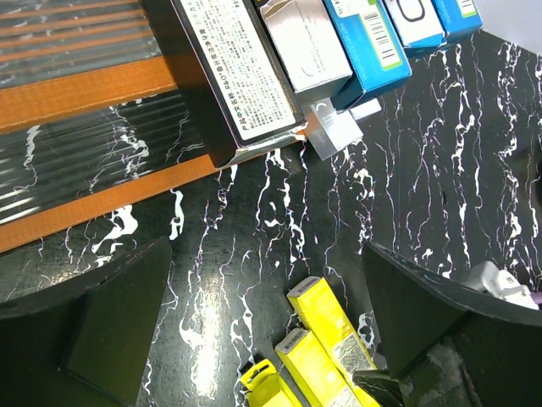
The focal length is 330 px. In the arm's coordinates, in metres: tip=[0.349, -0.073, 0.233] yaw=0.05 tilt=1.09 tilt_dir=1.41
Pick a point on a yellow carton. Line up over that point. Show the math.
Yellow carton: at (320, 313)
Going straight down, the gripper lands at: (191, 259)
Error right in the image ≈ 0.137 m
Error up in the image ≈ -0.057 m
Image right, in the arm's axes = (cos(yaw), sin(yaw)) = (cos(0.05), sin(0.05)) = (0.999, 0.050)
Image up, in the arm's axes = (-sin(yaw), cos(yaw)) = (-0.050, 0.999)
Move = error right × image right + error up × image up = 0.137 × (0.999, 0.050) + (-0.057) × (-0.050, 0.999) = (0.140, -0.050) m
Target = tip + move = (0.349, -0.073) + (0.140, -0.050) = (0.489, -0.123) m
Length of the move = √(0.140² + (-0.050)²) = 0.149 m
Lined up to begin with (within 0.02 m)? 0.149 ≥ 0.02, so no
